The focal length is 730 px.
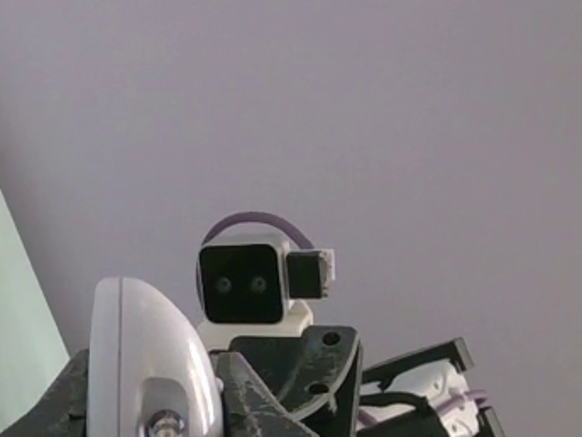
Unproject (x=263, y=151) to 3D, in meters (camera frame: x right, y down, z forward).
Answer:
(-0.035, -0.074, 0.842)

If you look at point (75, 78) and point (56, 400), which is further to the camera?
point (75, 78)

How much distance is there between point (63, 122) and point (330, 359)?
62.7 centimetres

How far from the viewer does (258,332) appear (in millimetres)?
361

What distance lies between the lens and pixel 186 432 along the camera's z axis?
100mm

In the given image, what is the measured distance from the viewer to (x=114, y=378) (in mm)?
99

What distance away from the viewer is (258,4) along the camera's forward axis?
85.2cm

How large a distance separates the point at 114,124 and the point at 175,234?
14.7 centimetres

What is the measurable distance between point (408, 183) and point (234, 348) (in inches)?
21.06

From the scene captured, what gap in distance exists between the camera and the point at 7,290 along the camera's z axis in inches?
26.84

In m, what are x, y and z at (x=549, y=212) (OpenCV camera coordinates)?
(0.274, -0.004, 0.847)

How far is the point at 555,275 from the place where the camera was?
0.845m

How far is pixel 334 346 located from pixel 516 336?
1.908 feet

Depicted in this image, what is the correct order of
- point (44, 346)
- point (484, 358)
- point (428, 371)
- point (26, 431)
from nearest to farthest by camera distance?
point (26, 431)
point (428, 371)
point (44, 346)
point (484, 358)

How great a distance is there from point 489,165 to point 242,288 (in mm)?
549

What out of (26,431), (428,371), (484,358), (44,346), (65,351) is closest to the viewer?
(26,431)

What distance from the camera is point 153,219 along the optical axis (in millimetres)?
834

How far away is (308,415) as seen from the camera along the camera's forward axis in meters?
0.285

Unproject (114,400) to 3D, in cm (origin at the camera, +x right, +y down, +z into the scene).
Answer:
(-2.5, 2.5, 9.8)

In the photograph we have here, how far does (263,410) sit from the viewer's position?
111 mm

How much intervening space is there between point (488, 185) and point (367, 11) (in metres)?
0.234

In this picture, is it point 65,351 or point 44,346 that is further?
point 65,351
